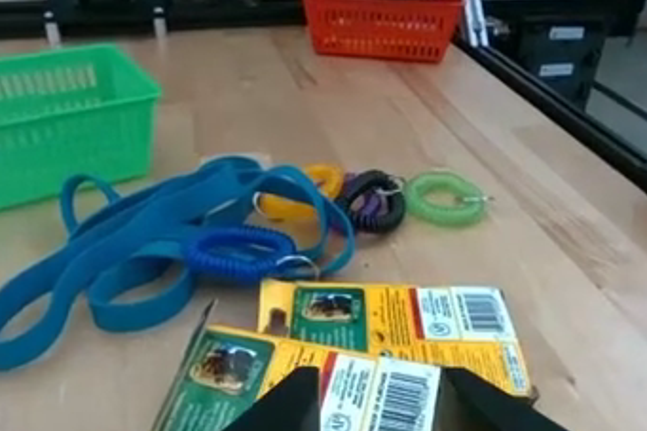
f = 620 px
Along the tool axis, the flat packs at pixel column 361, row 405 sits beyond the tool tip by 3.8 inches.
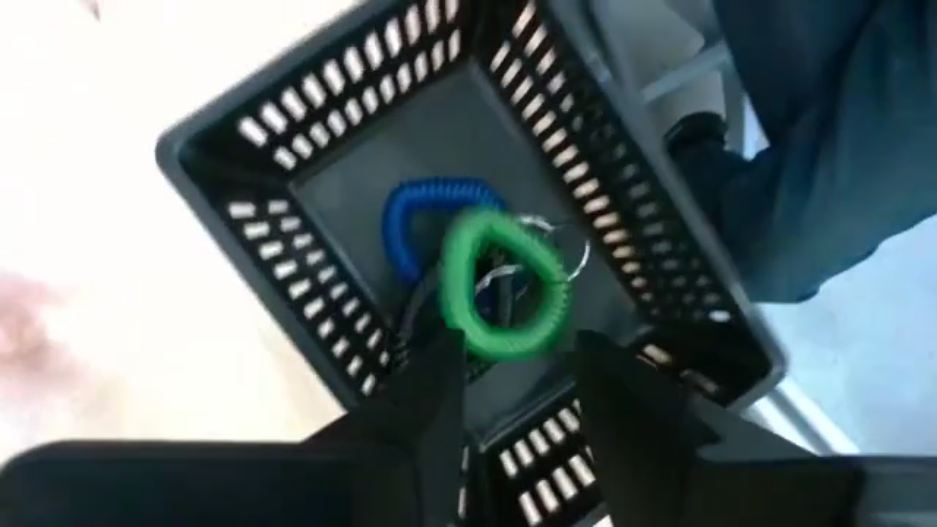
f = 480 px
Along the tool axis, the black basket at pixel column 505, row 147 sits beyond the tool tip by 5.0 inches.
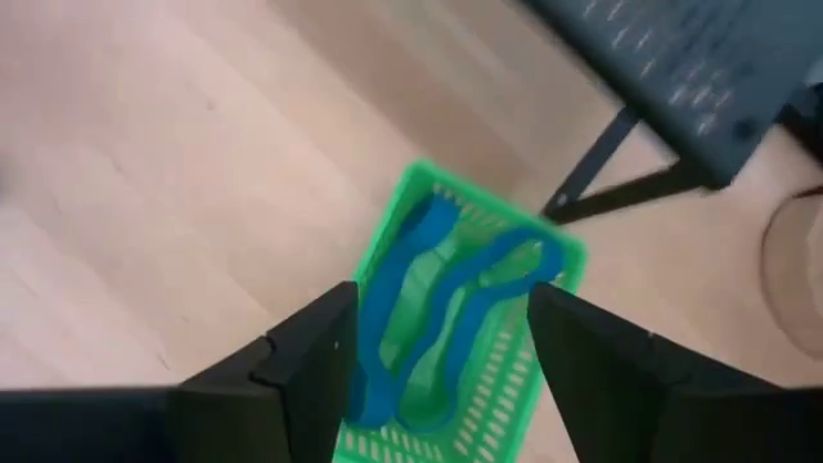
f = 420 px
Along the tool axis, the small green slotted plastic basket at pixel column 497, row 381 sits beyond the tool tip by 4.0 inches.
